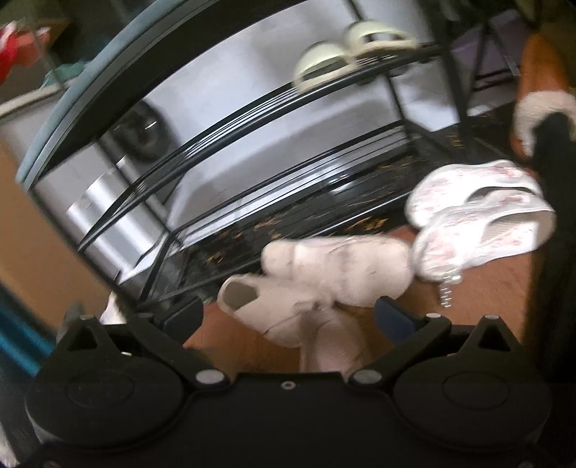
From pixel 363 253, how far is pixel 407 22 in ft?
5.669

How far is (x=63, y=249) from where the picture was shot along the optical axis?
0.678 m

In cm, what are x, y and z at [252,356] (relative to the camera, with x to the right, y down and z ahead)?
(-5.5, 18.1, 37.6)

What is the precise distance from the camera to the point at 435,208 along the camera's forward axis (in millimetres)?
324

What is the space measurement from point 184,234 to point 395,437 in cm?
89.7

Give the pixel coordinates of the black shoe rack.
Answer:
(251, 119)

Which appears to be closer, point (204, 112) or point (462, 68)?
point (462, 68)

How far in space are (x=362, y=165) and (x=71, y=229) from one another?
0.983 meters

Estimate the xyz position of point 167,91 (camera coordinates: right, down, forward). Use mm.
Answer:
(-787, -944, 1436)

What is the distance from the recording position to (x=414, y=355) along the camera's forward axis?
63 millimetres

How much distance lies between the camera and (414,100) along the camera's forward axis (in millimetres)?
803

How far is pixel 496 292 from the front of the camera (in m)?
0.255

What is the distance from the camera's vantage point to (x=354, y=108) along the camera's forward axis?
1.001 m

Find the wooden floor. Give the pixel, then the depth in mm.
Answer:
(486, 299), 259 mm

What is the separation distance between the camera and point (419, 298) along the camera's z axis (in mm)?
314

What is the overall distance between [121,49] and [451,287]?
1.749ft

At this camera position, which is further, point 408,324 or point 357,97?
point 357,97

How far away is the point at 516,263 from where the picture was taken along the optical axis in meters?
0.259

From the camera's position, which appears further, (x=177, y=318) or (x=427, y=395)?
(x=177, y=318)
